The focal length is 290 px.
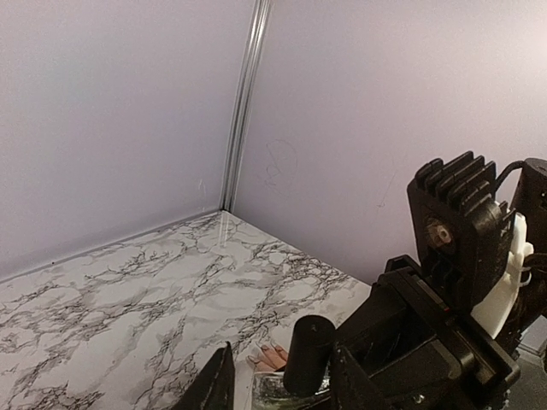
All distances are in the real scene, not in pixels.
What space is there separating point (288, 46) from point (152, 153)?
0.448 m

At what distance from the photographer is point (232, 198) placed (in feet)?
2.967

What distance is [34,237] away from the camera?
44.1 cm

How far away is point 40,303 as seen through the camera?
1.214 ft

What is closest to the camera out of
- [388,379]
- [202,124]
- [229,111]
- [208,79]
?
[388,379]

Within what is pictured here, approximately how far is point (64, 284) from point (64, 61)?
1.358 feet

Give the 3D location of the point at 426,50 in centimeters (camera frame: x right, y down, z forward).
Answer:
(31.9, -34.7, 50.5)

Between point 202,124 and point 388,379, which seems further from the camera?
point 202,124

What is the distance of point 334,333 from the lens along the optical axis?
92 mm

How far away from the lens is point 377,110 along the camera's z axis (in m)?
0.603

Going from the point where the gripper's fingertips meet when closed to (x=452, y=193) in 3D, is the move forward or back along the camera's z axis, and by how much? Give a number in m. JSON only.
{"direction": "back", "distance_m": 0.018}

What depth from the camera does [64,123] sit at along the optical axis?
428mm

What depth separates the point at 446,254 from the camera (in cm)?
9.0

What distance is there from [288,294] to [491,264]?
0.516 metres

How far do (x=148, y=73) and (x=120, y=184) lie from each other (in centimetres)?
25.3

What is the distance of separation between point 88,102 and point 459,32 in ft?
2.540

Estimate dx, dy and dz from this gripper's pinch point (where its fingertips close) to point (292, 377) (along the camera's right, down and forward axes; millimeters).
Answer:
(4, 11, 5)

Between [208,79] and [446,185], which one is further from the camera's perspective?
[208,79]

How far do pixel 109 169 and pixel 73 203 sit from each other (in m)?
0.109

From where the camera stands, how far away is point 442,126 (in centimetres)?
52.9

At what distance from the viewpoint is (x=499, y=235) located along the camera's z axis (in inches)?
2.77

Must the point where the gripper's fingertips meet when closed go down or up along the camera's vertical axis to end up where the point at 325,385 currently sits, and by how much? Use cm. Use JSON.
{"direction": "down", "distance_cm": 2.0}

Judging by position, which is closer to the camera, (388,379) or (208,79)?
(388,379)

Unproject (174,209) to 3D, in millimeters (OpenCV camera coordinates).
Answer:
(-283, -3, 752)

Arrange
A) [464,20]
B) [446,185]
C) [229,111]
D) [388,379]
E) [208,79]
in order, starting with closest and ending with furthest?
1. [446,185]
2. [388,379]
3. [464,20]
4. [208,79]
5. [229,111]

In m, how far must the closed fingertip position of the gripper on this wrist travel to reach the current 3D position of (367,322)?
0.052

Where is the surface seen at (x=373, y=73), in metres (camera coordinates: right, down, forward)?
(0.217, -0.312, 0.585)
